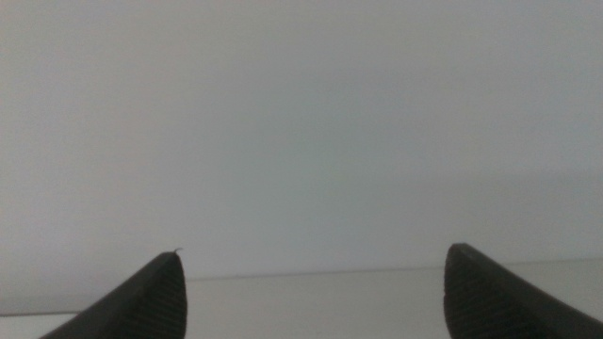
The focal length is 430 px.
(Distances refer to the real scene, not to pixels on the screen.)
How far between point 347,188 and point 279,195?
0.336 ft

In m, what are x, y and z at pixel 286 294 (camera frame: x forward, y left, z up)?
(0.665, 0.030, -0.191)

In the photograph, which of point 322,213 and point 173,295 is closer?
point 173,295

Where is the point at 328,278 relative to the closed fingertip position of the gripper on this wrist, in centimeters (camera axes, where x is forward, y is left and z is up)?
(57.6, -3.2, -14.5)

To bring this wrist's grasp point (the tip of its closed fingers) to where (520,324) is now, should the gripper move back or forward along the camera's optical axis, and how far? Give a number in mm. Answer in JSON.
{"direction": "back", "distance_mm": 37}

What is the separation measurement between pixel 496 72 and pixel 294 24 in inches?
10.73

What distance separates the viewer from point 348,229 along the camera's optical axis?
674 mm

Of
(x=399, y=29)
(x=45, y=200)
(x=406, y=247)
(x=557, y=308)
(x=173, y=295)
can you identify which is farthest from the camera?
(x=406, y=247)

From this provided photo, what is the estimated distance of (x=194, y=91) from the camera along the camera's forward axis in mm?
571

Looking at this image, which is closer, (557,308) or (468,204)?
(557,308)

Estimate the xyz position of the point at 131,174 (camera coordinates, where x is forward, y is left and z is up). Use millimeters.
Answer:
(610, 249, -4)

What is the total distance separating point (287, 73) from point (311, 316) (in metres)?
0.348

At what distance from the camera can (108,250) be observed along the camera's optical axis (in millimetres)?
658

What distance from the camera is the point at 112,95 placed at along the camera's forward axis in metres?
0.568

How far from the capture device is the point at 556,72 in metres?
0.572

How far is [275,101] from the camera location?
1.905 feet

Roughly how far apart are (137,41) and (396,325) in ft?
1.700

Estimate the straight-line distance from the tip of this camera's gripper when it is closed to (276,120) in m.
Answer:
0.485

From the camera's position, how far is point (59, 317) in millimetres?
625

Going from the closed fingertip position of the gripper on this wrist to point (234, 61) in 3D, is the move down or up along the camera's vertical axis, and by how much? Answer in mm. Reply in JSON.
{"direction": "up", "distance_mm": 173}

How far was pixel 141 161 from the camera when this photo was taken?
0.604m

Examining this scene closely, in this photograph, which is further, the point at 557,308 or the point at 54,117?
the point at 54,117

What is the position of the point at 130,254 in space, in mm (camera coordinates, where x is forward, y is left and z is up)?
(663, 272, -129)

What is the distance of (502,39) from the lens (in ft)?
1.795

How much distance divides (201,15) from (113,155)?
0.230 meters

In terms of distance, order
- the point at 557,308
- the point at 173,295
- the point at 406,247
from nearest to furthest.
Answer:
the point at 557,308 < the point at 173,295 < the point at 406,247

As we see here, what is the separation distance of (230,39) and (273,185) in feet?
0.705
